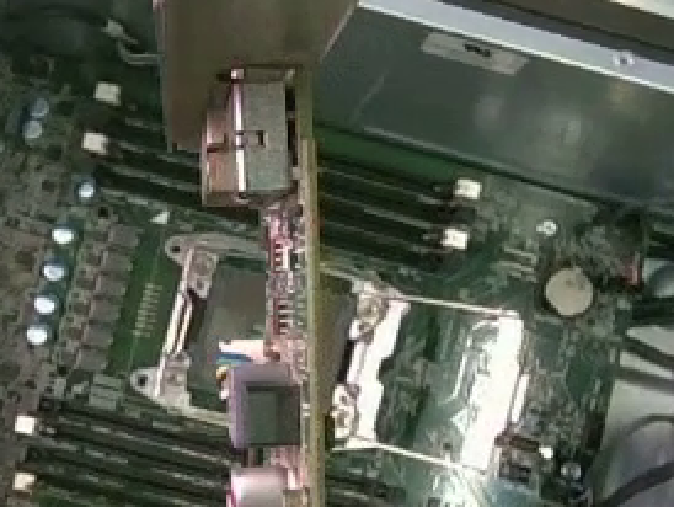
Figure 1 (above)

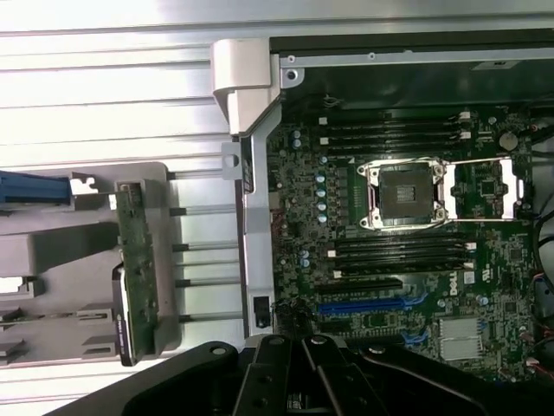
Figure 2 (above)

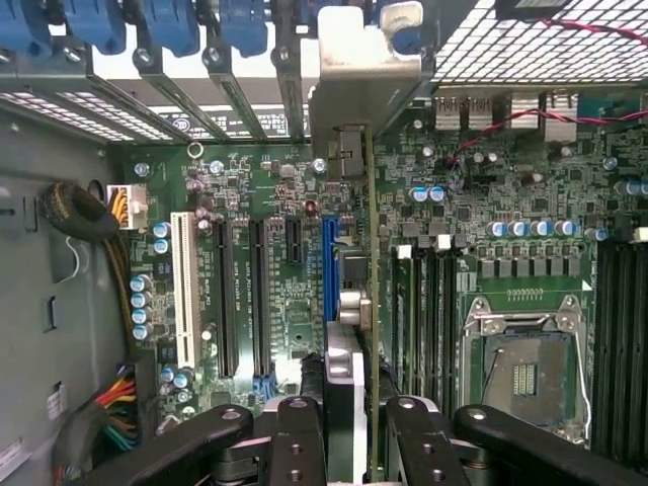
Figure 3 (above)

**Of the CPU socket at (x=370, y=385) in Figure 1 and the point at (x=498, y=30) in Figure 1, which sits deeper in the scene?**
The CPU socket at (x=370, y=385) in Figure 1

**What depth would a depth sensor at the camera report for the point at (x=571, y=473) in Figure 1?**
Around 407 millimetres

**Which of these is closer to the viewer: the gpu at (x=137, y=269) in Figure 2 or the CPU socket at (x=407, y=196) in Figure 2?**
The gpu

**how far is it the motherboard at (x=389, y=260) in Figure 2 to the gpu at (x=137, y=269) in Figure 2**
Around 253 millimetres

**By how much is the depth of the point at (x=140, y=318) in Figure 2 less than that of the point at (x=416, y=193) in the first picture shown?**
94 millimetres

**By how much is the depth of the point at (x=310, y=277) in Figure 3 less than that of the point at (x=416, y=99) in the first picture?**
115 millimetres

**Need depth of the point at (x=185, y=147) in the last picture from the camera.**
Around 224 millimetres

